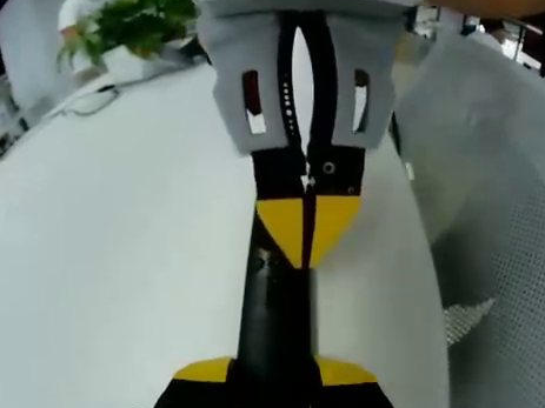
At which pixel can you see the white counter, and how far away, in mm?

99,260, 174mm

